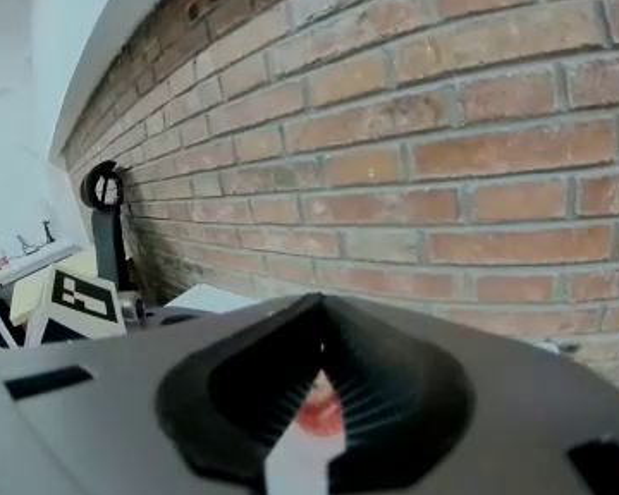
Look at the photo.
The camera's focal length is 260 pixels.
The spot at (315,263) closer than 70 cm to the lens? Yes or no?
Yes

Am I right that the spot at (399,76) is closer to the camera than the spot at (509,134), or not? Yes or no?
No

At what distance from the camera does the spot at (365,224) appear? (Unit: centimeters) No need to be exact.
Close to 36 cm.

